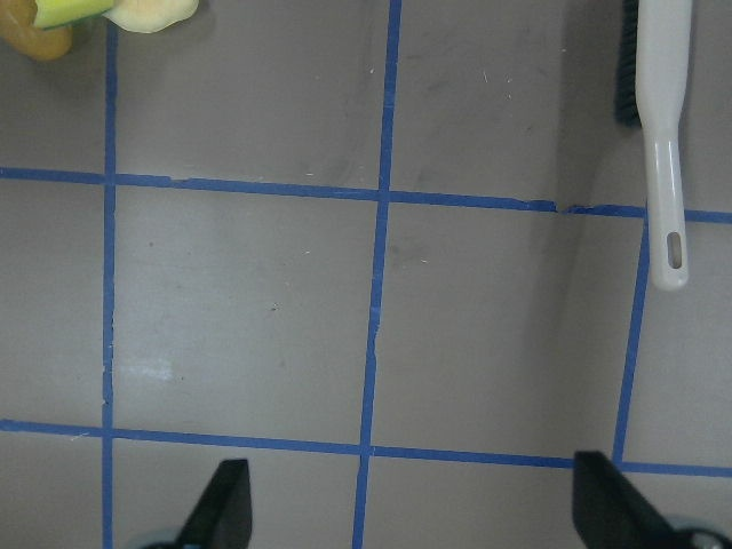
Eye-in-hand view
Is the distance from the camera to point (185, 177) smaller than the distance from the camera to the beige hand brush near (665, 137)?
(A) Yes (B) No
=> B
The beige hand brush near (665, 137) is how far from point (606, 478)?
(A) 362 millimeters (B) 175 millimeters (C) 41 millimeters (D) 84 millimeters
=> A
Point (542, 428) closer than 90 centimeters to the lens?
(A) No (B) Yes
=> B
